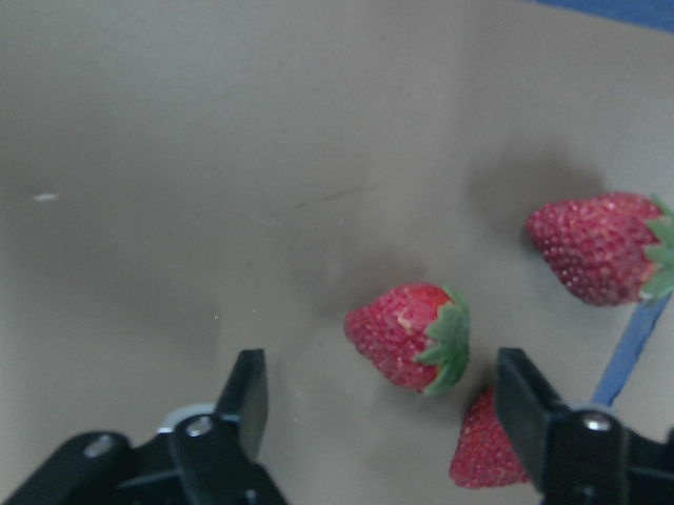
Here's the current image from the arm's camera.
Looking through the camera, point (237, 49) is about 5 inches away.
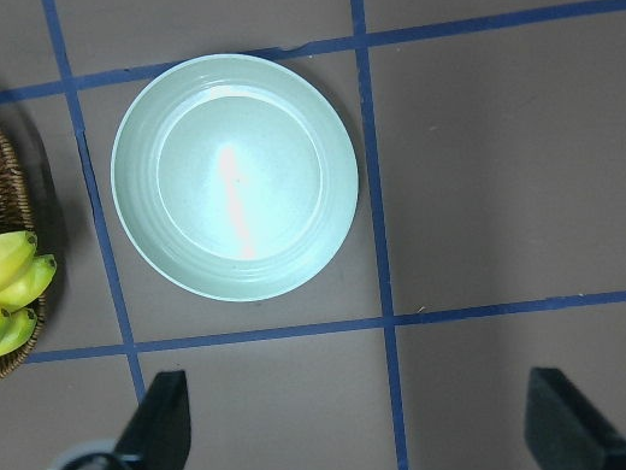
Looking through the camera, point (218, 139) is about 18 inches away.
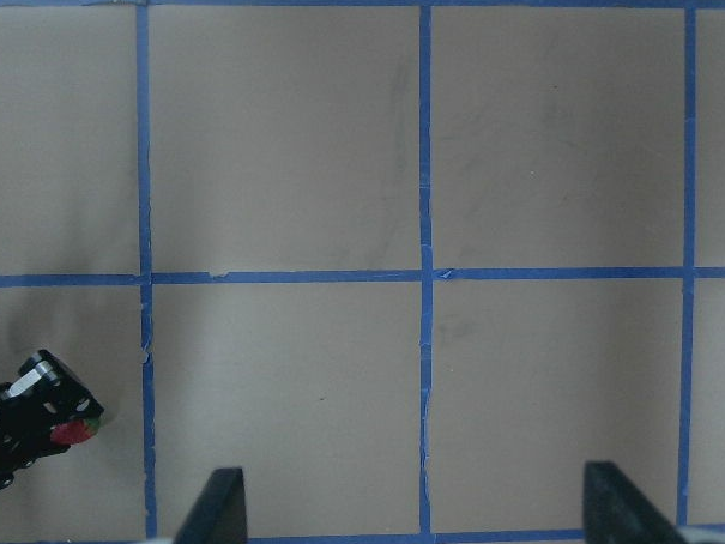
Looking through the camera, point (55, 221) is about 19 inches away.
